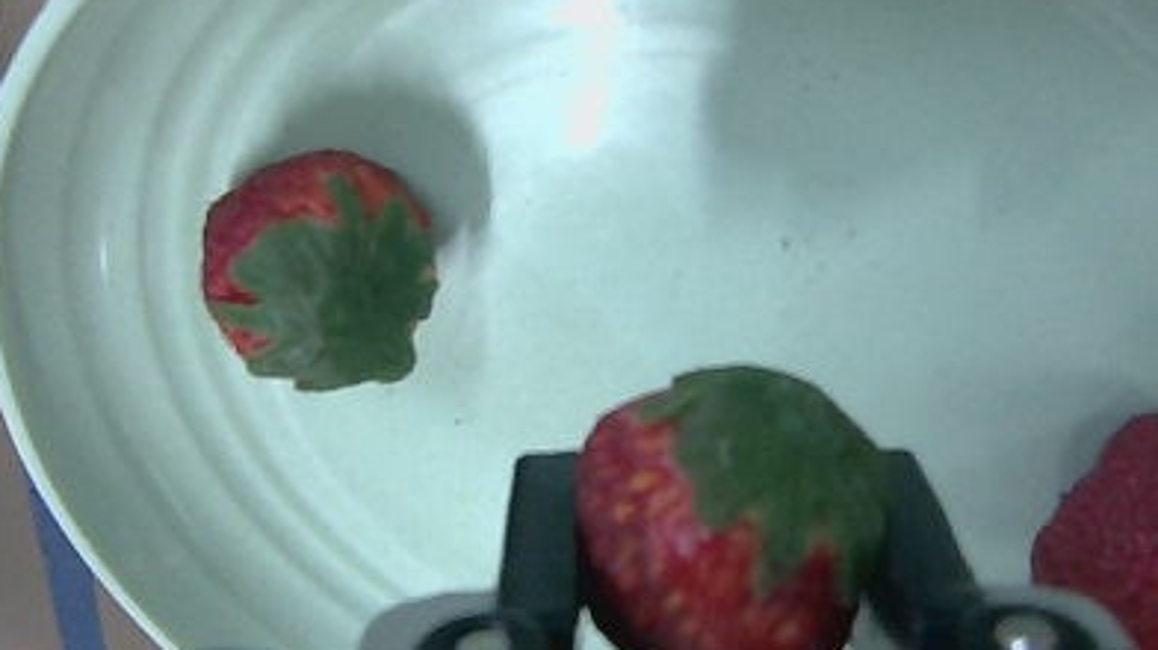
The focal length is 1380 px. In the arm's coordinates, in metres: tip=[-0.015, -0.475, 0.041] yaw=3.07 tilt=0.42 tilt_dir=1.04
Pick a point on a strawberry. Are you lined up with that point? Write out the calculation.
Strawberry: at (731, 491)
Spot straight below the gripper: (760, 321)
Offset right in the image ≈ 0.004 m
Offset up in the image ≈ 0.027 m (as if seen from straight overhead; perspective puts the point's pixel below the landing spot)
Image right, in the arm's axes = (cos(yaw), sin(yaw)) = (cos(3.07), sin(3.07)) = (-0.997, 0.072)
Image up, in the arm's axes = (-sin(yaw), cos(yaw)) = (-0.072, -0.997)
Move = offset right × image right + offset up × image up = 0.004 × (-0.997, 0.072) + 0.027 × (-0.072, -0.997) = (-0.006, -0.027) m
Target = tip + move = (-0.015, -0.475) + (-0.006, -0.027) = (-0.021, -0.502) m
Distance to move = √((-0.006)² + (-0.027)²) = 0.028 m
Lined up (within 0.02 m)? 0.028 ≥ 0.02, so no
